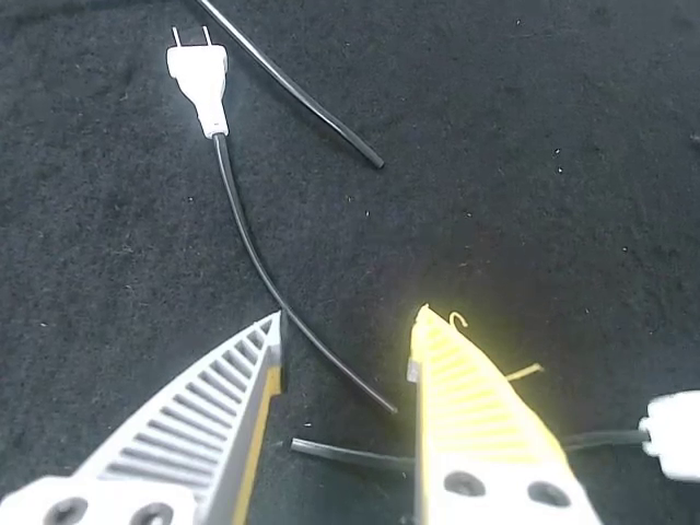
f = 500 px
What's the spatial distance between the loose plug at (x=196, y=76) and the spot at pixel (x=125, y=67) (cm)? 3.1 cm
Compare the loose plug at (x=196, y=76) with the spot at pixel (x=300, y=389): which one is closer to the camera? the spot at pixel (x=300, y=389)
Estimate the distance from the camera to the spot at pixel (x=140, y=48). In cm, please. 20.9 cm
